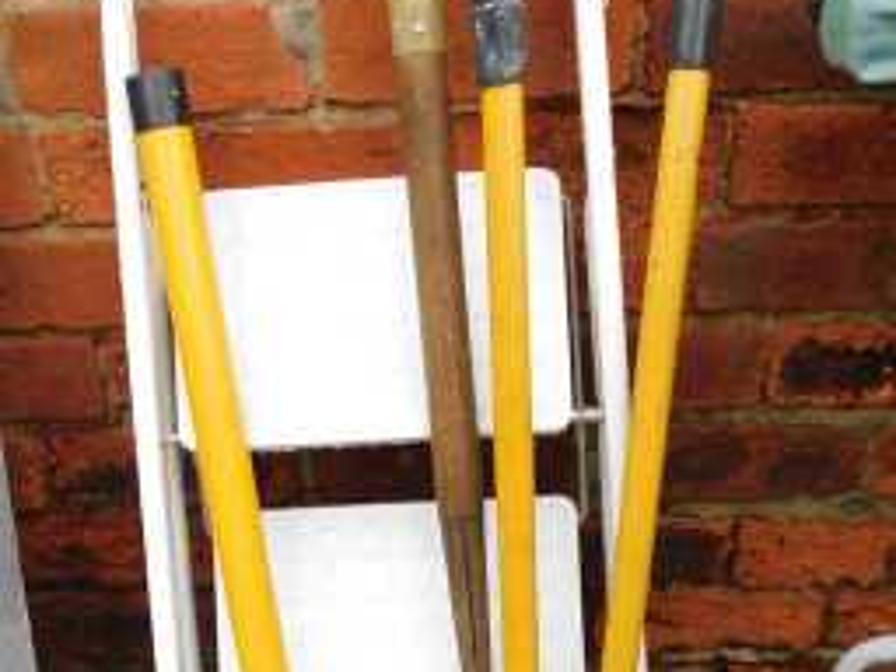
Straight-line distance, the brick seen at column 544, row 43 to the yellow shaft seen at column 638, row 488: 0.35 meters.
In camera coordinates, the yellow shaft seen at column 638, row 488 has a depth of 1.33 meters.
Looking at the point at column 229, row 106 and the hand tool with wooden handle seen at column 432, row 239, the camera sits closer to the hand tool with wooden handle seen at column 432, row 239.
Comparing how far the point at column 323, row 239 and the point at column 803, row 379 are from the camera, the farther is the point at column 803, row 379.
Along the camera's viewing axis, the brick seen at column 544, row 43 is 1.44 meters out.
